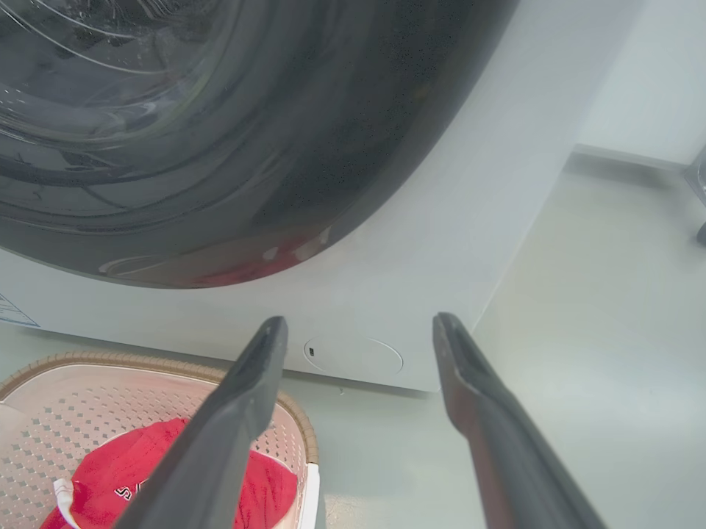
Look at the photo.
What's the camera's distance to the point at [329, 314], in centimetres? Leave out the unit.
32.9
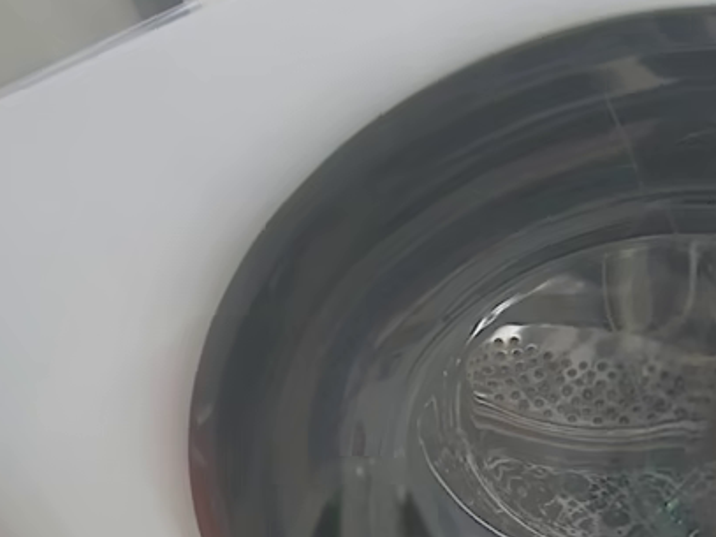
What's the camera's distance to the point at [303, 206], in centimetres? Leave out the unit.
38.6
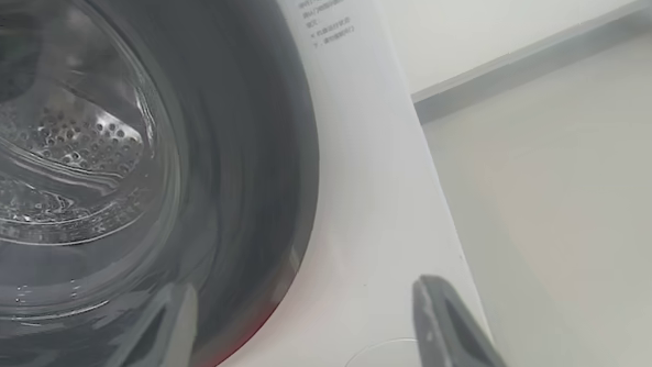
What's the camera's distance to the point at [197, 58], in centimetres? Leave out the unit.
32.0
